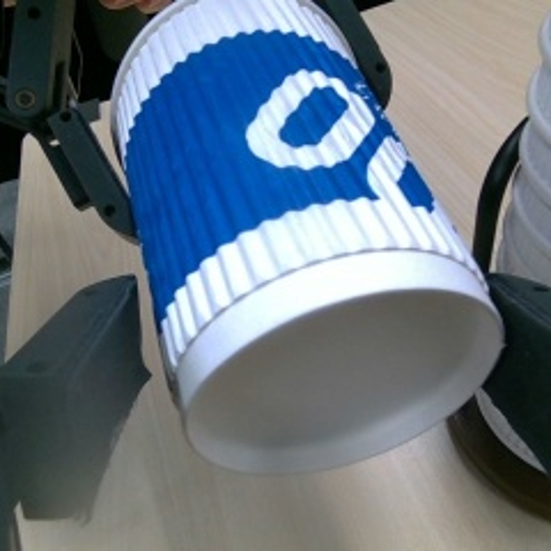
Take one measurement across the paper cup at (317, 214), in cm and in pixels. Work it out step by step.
Real size ≈ 5.1 cm
Edge pixels: (147, 269), (421, 181)
Size in pixels = √((421 - 147)² + (269 - 181)²) = 288 px
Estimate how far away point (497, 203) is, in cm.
14.8
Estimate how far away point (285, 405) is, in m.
0.087
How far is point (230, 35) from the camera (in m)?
0.104
